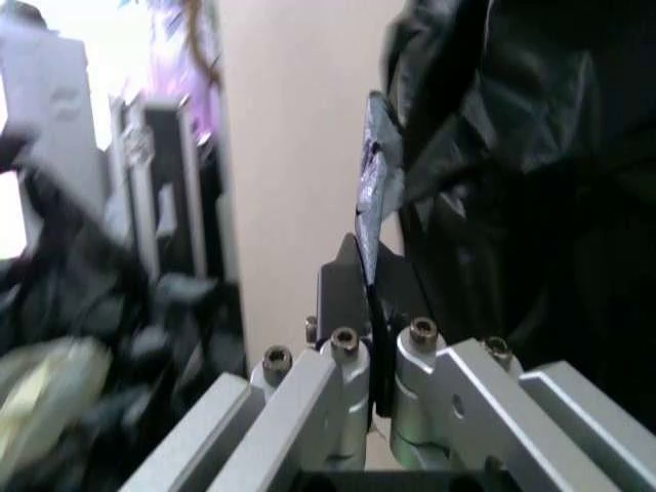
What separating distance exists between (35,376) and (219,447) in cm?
75.7

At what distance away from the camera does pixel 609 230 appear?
8.55 inches

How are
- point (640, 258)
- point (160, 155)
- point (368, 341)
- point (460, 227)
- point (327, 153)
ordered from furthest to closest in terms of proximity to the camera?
point (160, 155)
point (327, 153)
point (460, 227)
point (640, 258)
point (368, 341)

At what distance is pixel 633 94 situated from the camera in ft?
0.669

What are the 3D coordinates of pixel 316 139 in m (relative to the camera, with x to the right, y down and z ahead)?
(-0.012, -0.119, 0.492)

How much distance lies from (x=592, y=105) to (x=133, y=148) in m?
1.089

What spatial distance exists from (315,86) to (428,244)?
260 millimetres

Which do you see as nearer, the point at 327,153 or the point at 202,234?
the point at 327,153

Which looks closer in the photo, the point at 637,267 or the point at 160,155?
the point at 637,267

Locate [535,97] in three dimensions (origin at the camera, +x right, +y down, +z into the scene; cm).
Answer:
(15.5, -8.2, 24.2)

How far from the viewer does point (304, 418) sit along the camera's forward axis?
0.064 metres

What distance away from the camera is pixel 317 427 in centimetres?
7.0

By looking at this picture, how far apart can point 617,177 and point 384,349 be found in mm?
214

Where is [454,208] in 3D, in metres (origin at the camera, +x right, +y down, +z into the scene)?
(0.116, -0.026, 0.296)

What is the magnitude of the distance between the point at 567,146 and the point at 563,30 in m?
0.060

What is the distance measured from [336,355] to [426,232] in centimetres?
26.3

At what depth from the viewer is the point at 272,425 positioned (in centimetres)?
6.3

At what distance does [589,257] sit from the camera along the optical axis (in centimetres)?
22.5

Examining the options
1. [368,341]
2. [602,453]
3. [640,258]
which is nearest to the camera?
[602,453]

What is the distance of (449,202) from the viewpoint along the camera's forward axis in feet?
0.983

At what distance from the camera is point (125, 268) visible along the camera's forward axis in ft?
2.808

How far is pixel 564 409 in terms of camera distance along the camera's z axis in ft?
0.222
